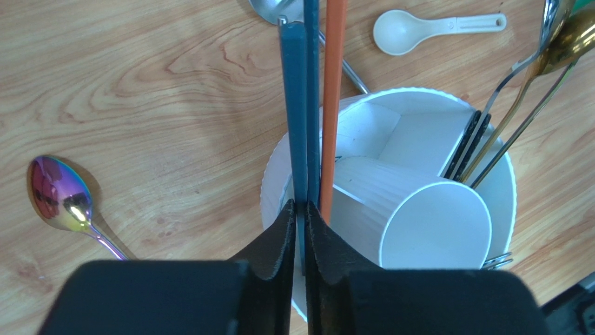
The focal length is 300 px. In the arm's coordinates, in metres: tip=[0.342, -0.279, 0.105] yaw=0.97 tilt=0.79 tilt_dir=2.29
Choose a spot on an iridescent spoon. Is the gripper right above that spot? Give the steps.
Iridescent spoon: at (59, 199)
Spot straight below the gripper: (272, 180)
Gap right in the picture ~ -0.144 m
Gap up in the picture ~ -0.006 m
Picture right, in the arm's axes = (cos(yaw), sin(yaw)) = (cos(0.97), sin(0.97)) = (0.565, 0.825)
Picture up, in the arm's axes = (-sin(yaw), cos(yaw)) = (-0.825, 0.565)
Move = gap right * picture right + gap up * picture up = -0.144 * (0.565, 0.825) + (-0.006) * (-0.825, 0.565) = (-0.076, -0.122) m
Target = tip + move = (0.342, -0.279) + (-0.076, -0.122) = (0.266, -0.401) m
Distance to move = sqrt((-0.076)**2 + (-0.122)**2) = 0.144 m
Lined up (within 0.02 m)? 0.144 >= 0.02, so no
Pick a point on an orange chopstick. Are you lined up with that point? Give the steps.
Orange chopstick: at (332, 104)
Spot straight below the gripper: (272, 180)
Gap right in the picture ~ 0.004 m
Gap up in the picture ~ 0.047 m
Picture right, in the arm's axes = (cos(yaw), sin(yaw)) = (cos(0.97), sin(0.97)) = (0.565, 0.825)
Picture up, in the arm's axes = (-sin(yaw), cos(yaw)) = (-0.825, 0.565)
Move = gap right * picture right + gap up * picture up = 0.004 * (0.565, 0.825) + 0.047 * (-0.825, 0.565) = (-0.037, 0.030) m
Target = tip + move = (0.342, -0.279) + (-0.037, 0.030) = (0.305, -0.249) m
Distance to move = sqrt((-0.037)**2 + 0.030**2) = 0.048 m
Lined up (within 0.02 m)? 0.048 >= 0.02, so no
